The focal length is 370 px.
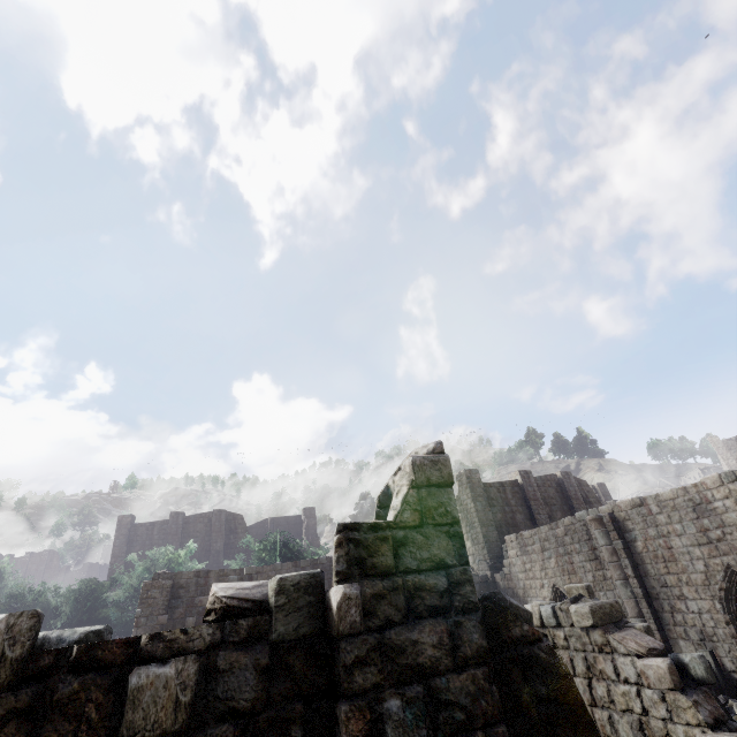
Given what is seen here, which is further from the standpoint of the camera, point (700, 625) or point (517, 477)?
point (517, 477)

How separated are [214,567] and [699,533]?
39.4 m

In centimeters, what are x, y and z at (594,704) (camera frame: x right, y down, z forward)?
(420, 623, 684)

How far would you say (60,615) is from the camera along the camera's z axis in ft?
87.7

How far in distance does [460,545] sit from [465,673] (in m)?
0.94

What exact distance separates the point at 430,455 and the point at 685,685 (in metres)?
6.17

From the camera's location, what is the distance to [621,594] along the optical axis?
15.5 meters

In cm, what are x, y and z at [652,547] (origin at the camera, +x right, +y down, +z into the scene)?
(1154, 728, 1498)

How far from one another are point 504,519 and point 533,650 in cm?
2588

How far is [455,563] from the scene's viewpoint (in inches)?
133

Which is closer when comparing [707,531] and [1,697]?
[1,697]

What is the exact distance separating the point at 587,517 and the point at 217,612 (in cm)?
1855

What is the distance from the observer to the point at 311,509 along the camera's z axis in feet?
152

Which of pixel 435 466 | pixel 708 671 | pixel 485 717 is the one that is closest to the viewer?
pixel 485 717

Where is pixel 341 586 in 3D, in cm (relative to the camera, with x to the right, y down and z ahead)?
(-22, 174, 294)

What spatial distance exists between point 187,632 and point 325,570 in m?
20.6

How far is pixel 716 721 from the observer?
5.40 m

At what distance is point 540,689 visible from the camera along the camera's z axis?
3324 millimetres

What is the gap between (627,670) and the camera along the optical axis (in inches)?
251

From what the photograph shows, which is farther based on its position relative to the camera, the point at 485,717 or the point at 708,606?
the point at 708,606

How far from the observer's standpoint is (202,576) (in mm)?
18938

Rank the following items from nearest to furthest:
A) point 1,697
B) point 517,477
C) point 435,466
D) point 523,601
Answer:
point 1,697 → point 435,466 → point 523,601 → point 517,477

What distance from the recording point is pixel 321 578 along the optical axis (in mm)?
3189
